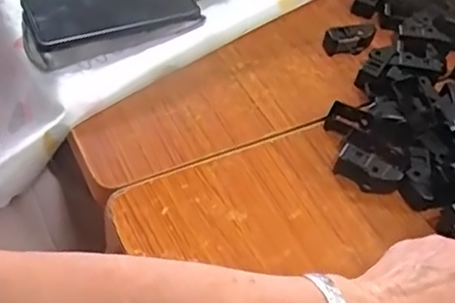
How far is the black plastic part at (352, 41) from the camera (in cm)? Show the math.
Edges: (322, 42), (373, 37)
Real size ≈ 5.0 cm
Size in pixels = √((373 − 322)² + (42 − 37)²) = 51 px
Focal length ≈ 600 px
Distance from the camera = focal length × real size / size in pixels = 600 × 5.0 / 51 = 58.8 cm
